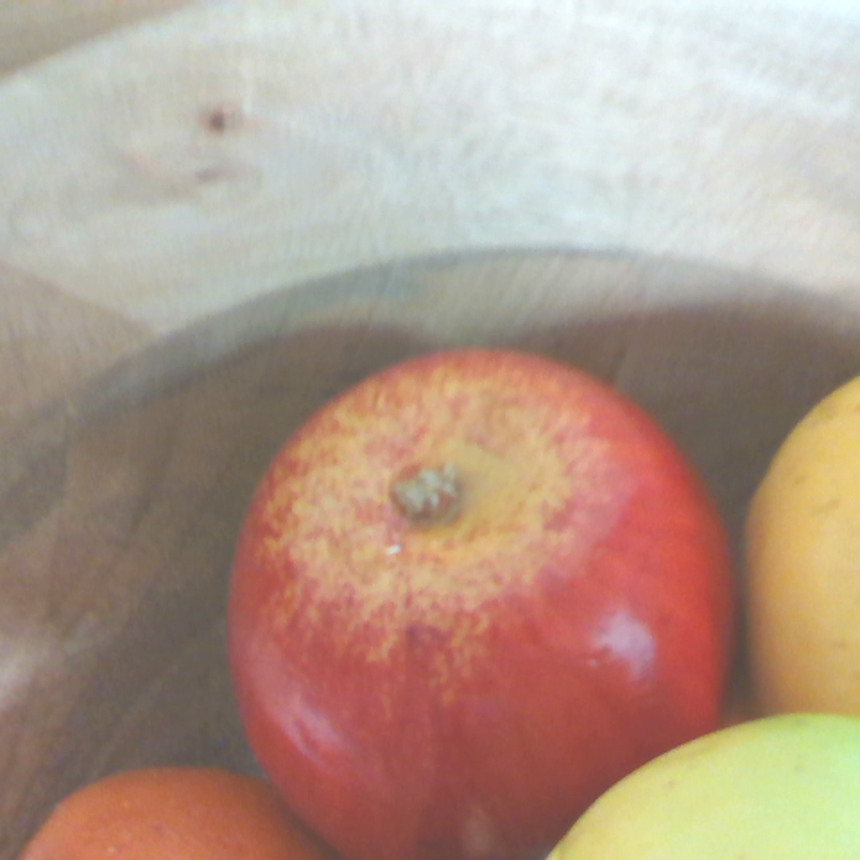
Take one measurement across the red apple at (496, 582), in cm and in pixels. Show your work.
True span ≈ 7.5 cm
Endpoints: (256, 754), (679, 453)
Span in pixels = √((679 - 256)² + (754 - 453)²) = 519 px
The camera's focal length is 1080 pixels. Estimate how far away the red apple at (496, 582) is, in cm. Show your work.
Distance = focal length · true span / span in pixels = 1080 · 7.5 / 519 = 15.6 cm
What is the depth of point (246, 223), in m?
0.16
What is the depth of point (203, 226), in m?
0.16
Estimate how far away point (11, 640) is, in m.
0.19
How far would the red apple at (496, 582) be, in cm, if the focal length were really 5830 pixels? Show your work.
Distance = focal length · true span / span in pixels = 5830 · 7.5 / 519 = 84.2 cm
